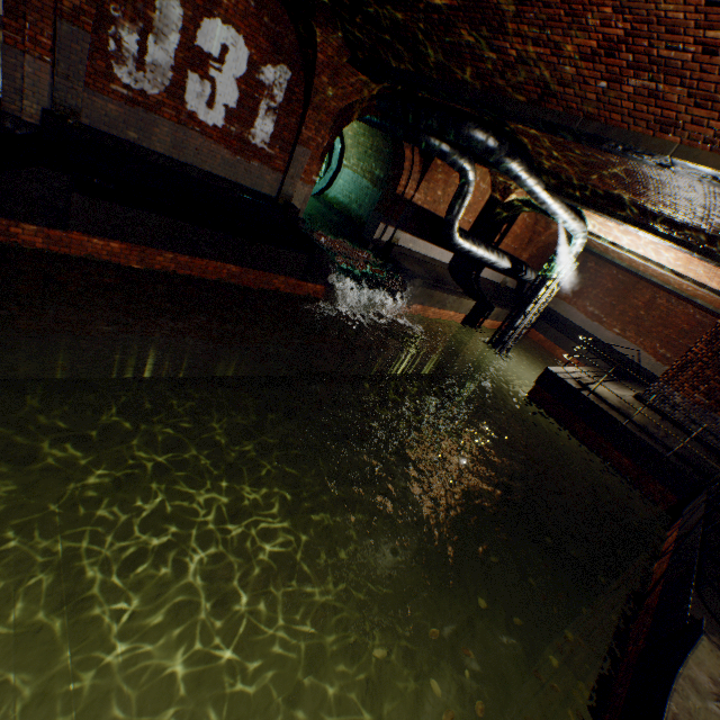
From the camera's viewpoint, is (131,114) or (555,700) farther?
(131,114)

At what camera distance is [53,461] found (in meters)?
7.40

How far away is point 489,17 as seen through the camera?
4.42 metres

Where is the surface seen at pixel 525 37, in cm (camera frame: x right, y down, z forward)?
(200, -388, 433)

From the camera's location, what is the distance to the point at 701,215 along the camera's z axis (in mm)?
6777

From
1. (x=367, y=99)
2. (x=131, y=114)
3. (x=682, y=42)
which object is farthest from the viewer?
(x=367, y=99)

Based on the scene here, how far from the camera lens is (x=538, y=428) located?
490 inches

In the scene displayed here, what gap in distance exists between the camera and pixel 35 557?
618 cm

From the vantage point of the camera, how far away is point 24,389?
768 centimetres

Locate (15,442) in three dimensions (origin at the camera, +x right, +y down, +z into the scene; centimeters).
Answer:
(-691, 166, 722)

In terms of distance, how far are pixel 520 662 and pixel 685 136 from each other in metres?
9.83

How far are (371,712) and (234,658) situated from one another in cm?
261

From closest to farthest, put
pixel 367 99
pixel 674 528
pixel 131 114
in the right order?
1. pixel 131 114
2. pixel 674 528
3. pixel 367 99

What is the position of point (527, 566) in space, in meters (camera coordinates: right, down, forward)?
(5.18, 6.40, 11.16)

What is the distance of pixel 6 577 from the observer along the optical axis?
5.87 m

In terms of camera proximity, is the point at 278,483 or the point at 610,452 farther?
the point at 610,452

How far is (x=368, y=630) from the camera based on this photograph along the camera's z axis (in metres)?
7.73

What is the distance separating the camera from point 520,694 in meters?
6.86

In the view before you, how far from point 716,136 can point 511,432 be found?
35.2 feet

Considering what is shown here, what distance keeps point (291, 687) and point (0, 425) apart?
752 centimetres

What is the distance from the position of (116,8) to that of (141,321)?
19.3 ft

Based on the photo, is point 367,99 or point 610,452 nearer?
point 367,99

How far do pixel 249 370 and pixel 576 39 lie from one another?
10104mm
